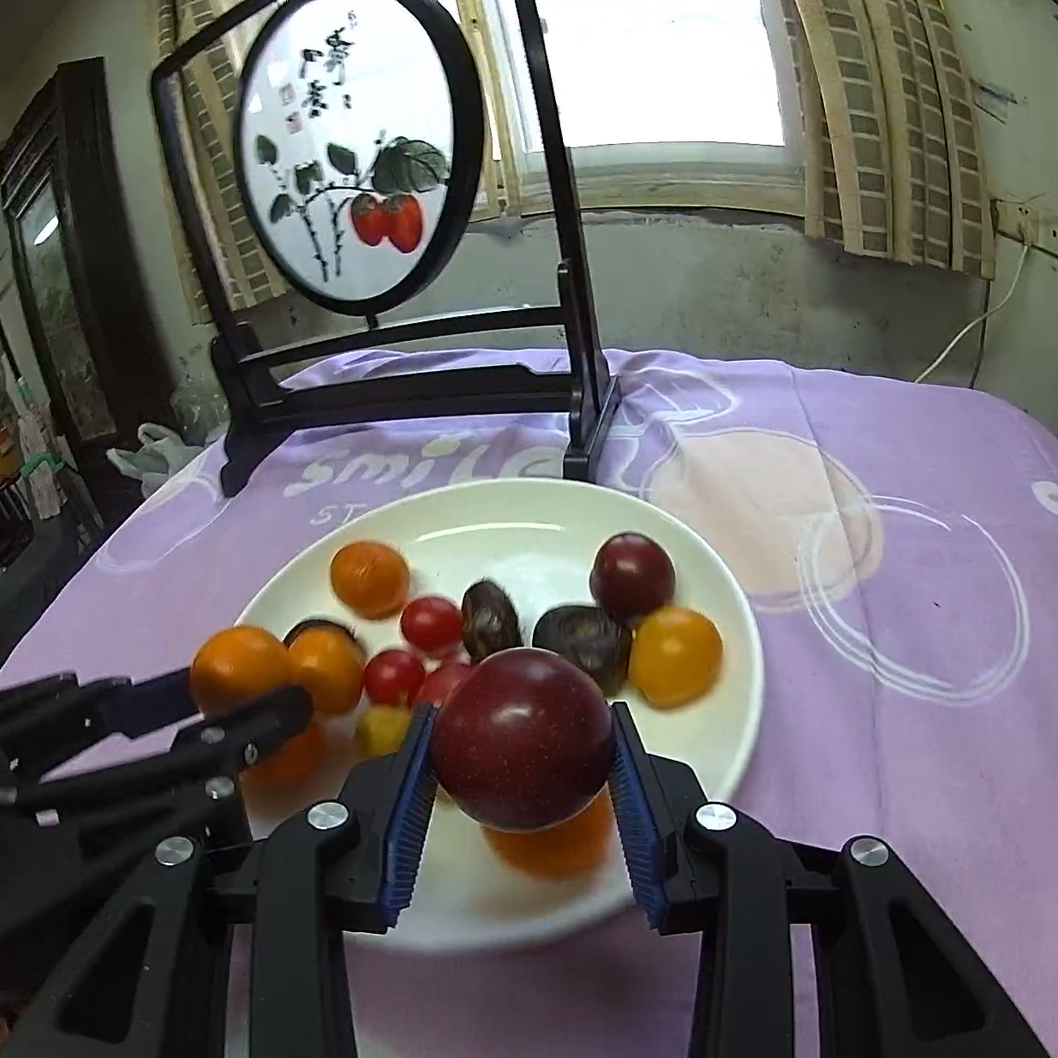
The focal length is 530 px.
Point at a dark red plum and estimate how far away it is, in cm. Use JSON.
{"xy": [522, 750], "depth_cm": 9.6}
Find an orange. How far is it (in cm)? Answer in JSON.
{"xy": [239, 666], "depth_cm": 15.5}
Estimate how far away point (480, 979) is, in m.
0.15
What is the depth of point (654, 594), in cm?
22.8
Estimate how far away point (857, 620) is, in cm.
22.0
